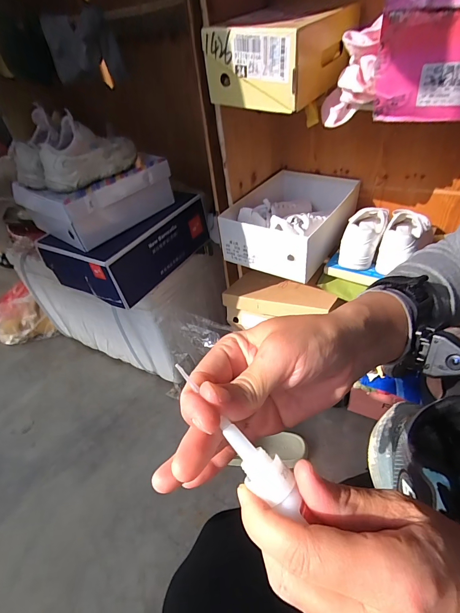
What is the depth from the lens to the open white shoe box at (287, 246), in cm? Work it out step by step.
Edges: (217, 218), (350, 217)
True span across the view ≈ 30.7 cm
Span in pixels = √((350 - 217)² + (218 - 217)²) = 133 px
Focal length ≈ 320 px
Depth = focal length · true span / span in pixels = 320 · 30.7 / 133 = 73.9 cm
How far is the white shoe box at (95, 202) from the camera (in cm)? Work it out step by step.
Edges: (16, 203), (170, 171)
True span across the view ≈ 35.1 cm
Span in pixels = √((170 - 16)² + (203 - 171)²) = 157 px
Depth = focal length · true span / span in pixels = 320 · 35.1 / 157 = 71.5 cm
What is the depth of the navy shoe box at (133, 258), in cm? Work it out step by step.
Edges: (45, 266), (205, 214)
True span across the view ≈ 41.1 cm
Span in pixels = √((205 - 45)² + (266 - 214)²) = 168 px
Depth = focal length · true span / span in pixels = 320 · 41.1 / 168 = 78.3 cm
